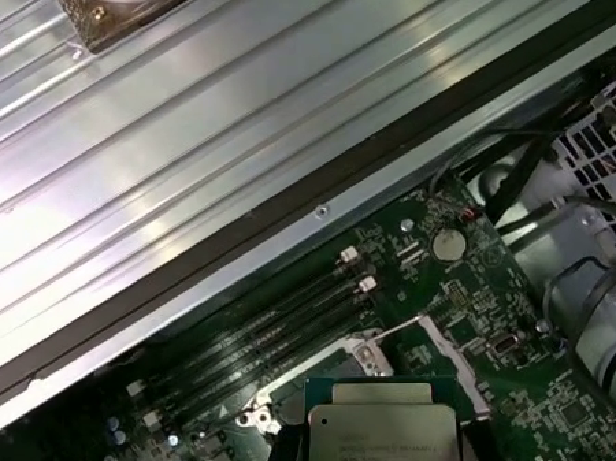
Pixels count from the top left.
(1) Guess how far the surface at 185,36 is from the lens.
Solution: 385 mm
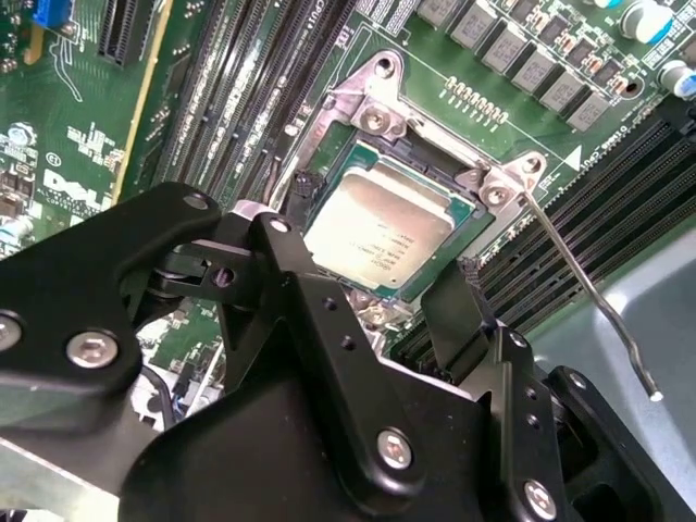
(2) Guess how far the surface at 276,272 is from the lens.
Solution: 100 mm
